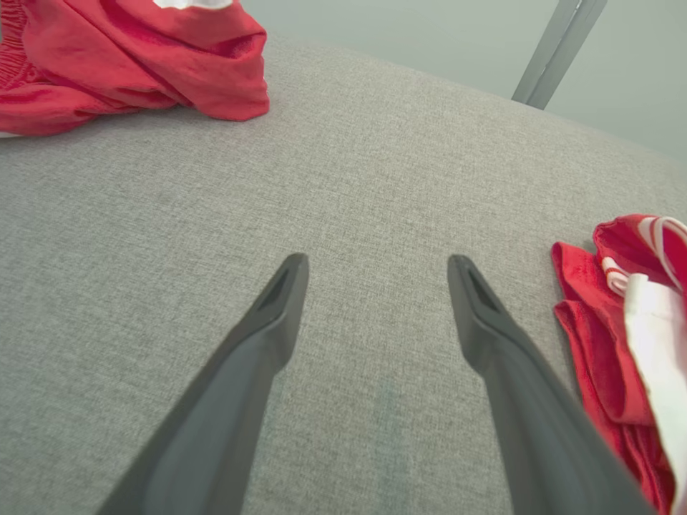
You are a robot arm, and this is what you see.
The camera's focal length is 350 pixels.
Which is nearest the camera out of the surface at column 114, row 36 and the surface at column 665, row 354?
A. the surface at column 665, row 354 B. the surface at column 114, row 36
Answer: A.
Tell me the distance from the viewpoint to the surface at column 416, row 122.
A. 280 mm B. 483 mm
Answer: A.
Camera distance of the surface at column 632, row 43?
A. 359 mm B. 535 mm C. 797 mm
Answer: B.
depth from camera for the surface at column 166, row 49
A. 421 mm B. 198 mm C. 614 mm D. 289 mm
Answer: B.
the depth at the surface at column 650, row 430?
A. 62 mm B. 133 mm
Answer: B.
Let me know the depth of the surface at column 172, row 325.
A. 85 mm B. 151 mm
Answer: B.
How far is the surface at column 416, row 122 from the surface at column 114, row 36?
A. 104 mm B. 420 mm C. 209 mm D. 842 mm
Answer: C.
what is distance between the surface at column 665, row 354 and the surface at column 650, row 430
A. 20 mm B. 12 mm C. 33 mm
Answer: C.
